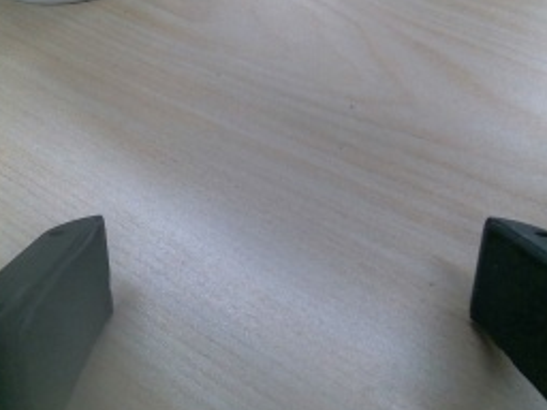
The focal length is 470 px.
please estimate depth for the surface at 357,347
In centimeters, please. 9.8 centimeters
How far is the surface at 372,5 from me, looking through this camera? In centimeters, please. 15.3 centimeters
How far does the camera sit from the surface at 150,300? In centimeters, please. 10.1 centimeters
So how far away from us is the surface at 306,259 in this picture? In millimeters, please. 108 millimeters
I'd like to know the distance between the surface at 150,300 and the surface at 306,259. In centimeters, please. 3.6 centimeters
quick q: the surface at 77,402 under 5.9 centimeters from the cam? no
